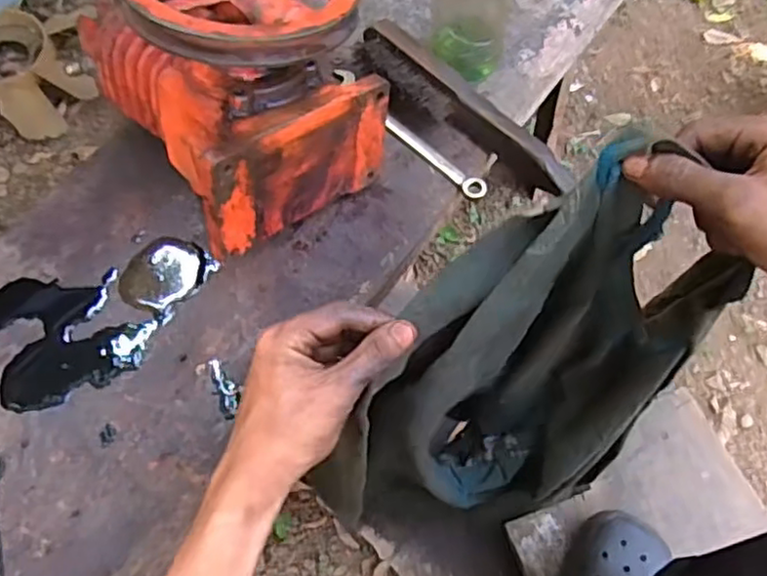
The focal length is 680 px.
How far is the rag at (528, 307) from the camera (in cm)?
45.8
